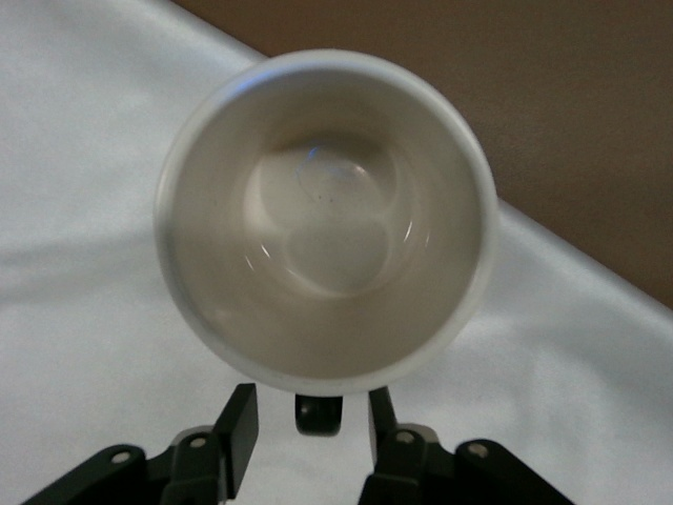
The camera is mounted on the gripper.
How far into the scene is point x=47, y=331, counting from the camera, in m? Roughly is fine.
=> It's roughly 0.23 m from the lens.
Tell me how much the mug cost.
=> I can't tell the mug's price from a photo.
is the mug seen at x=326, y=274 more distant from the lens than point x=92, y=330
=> no
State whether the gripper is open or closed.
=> It is open.
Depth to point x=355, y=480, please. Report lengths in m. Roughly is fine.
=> 0.23 m, roughly.
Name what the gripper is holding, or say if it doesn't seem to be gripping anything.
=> It doesn't seem to be gripping anything.
